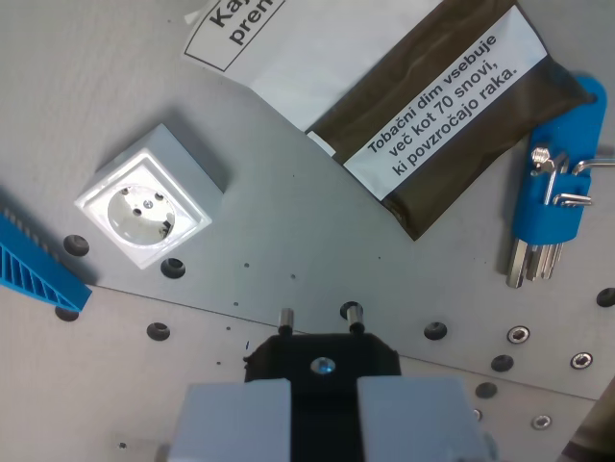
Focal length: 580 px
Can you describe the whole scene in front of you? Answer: I'm looking down at a grey metal work surface dotted with holes and some screws, with my gripper at the bottom of the view. A white boxed power socket sits on the left near a ribbed blue plastic object that is partly out of view. A brown and white tobacco pouch with printed warnings lies at the top, and a blue holder with metal hex keys is on the right.
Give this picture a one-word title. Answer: Workbench
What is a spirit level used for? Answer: Checking whether a surface is level
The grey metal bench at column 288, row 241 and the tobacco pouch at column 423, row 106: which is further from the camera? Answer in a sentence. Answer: The grey metal bench, it's more distant.
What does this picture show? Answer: It shows a grey metal surface seen from above my gripper, with a brown and white tobacco pouch, a white power socket, a blue holder of hex keys and part of a blue plastic object on it.
